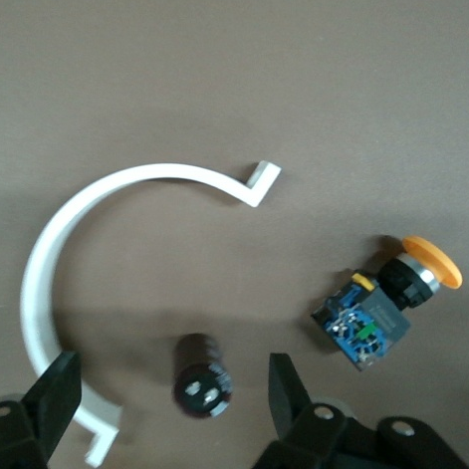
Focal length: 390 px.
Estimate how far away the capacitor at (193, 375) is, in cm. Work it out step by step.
Real size ≈ 2.7 cm
Edges: (174, 375), (229, 375)
Size in pixels = 229 - 174 = 55 px
Distance from the camera = focal length × real size / size in pixels = 390 × 2.7 / 55 = 19.1 cm
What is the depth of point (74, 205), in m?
0.201
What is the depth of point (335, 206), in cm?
23.3
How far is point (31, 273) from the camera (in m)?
0.203
